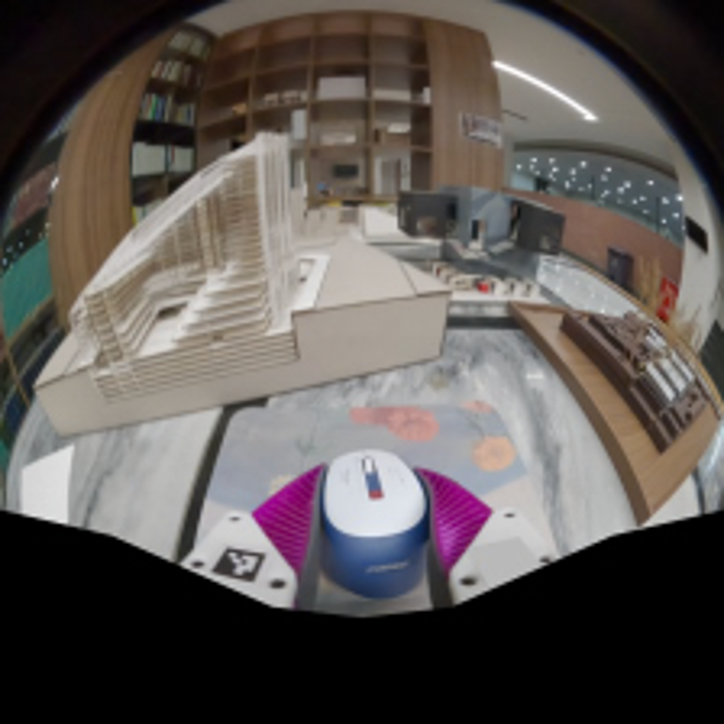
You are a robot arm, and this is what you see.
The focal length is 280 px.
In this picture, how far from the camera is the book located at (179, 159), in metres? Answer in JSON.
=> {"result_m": 1.462}
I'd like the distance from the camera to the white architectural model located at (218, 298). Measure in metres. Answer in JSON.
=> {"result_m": 0.217}
